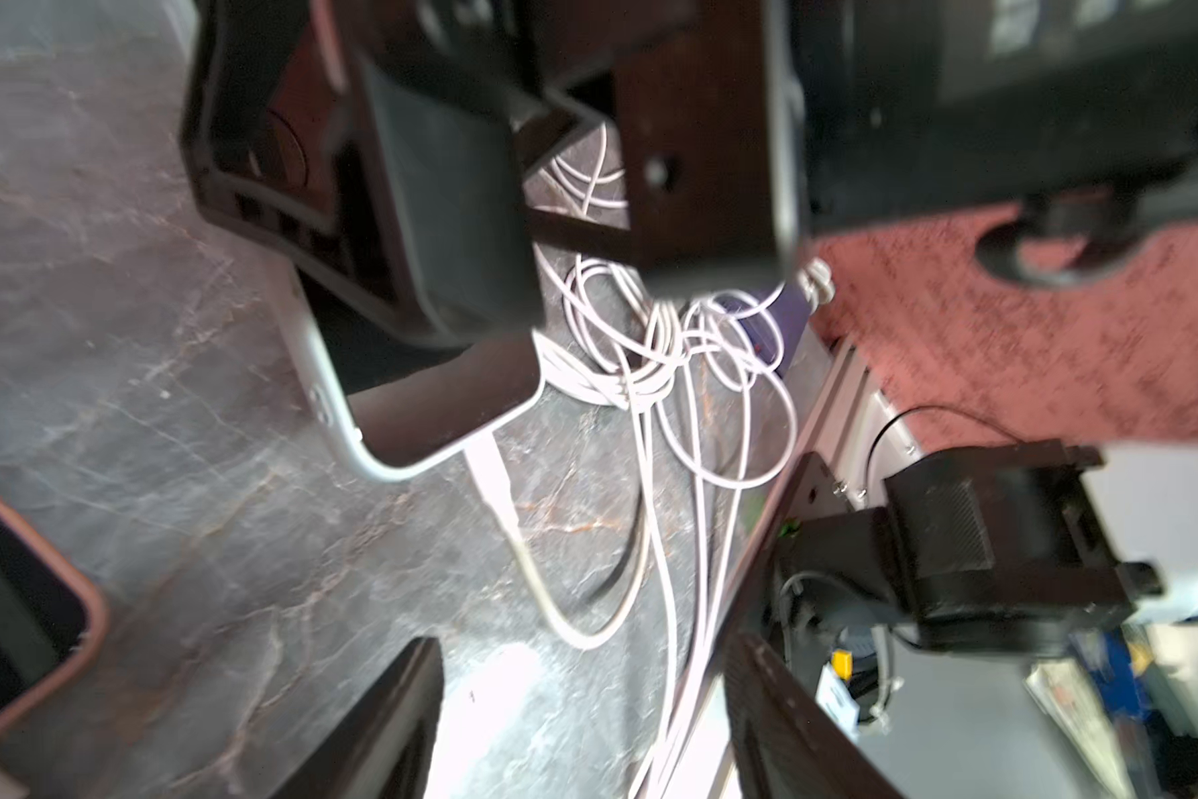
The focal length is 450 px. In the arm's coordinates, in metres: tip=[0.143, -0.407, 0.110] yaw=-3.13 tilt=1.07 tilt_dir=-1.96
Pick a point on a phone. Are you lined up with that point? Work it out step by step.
Phone: pixel (58, 622)
Where the gripper would land, going straight down: (427, 651)
Gap right in the picture ~ -0.099 m
Gap up in the picture ~ 0.007 m
Picture right, in the arm's axes = (cos(yaw), sin(yaw)) = (cos(-3.13), sin(-3.13)) = (-1.000, -0.012)
Picture up, in the arm's axes = (-sin(yaw), cos(yaw)) = (0.012, -1.000)
Move = gap right * picture right + gap up * picture up = -0.099 * (-1.000, -0.012) + 0.007 * (0.012, -1.000) = (0.099, -0.006) m
New position = tip + move = (0.143, -0.407) + (0.099, -0.006) = (0.242, -0.413) m
Distance to move = sqrt(0.099**2 + (-0.006)**2) = 0.099 m
Lined up (within 0.02 m)? 0.099 >= 0.02, so no
